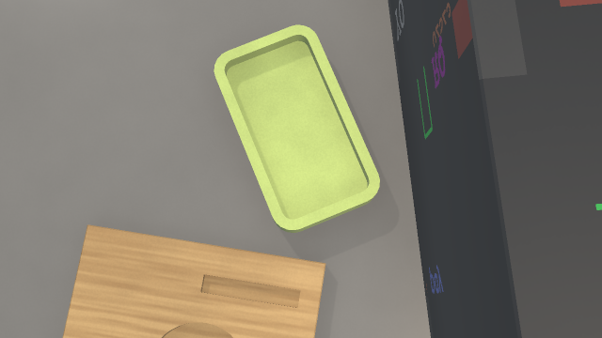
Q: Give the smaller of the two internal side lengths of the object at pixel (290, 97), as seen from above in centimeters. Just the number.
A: 4.1
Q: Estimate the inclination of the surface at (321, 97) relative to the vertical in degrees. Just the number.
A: 90
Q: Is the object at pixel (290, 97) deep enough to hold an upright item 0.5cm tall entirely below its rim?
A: Yes.
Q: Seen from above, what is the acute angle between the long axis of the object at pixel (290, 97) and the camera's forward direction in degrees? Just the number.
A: 21
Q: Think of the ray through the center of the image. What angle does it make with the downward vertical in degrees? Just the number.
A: 11
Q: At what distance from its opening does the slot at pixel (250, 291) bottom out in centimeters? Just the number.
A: 0.4
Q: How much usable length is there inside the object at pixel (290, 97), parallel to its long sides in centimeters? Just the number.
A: 7.9
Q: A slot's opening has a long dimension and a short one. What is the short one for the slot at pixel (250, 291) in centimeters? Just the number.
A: 0.8
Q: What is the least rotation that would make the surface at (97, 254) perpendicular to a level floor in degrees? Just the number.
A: 90
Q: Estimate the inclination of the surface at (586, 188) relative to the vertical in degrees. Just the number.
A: 90
